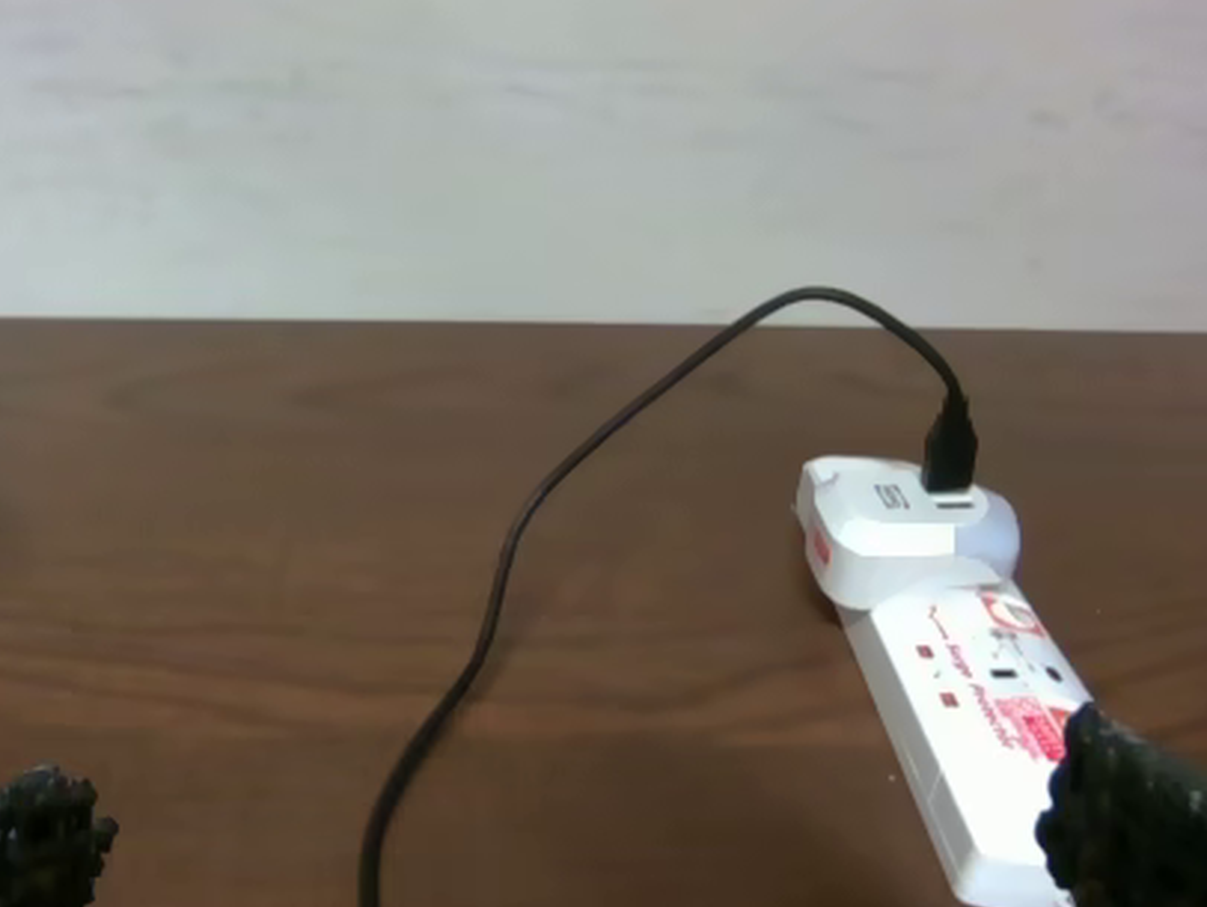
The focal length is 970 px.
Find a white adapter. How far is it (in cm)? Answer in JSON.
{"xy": [979, 694], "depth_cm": 30.7}
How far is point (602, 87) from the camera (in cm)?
54.8
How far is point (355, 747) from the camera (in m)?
0.32
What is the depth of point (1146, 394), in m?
0.55
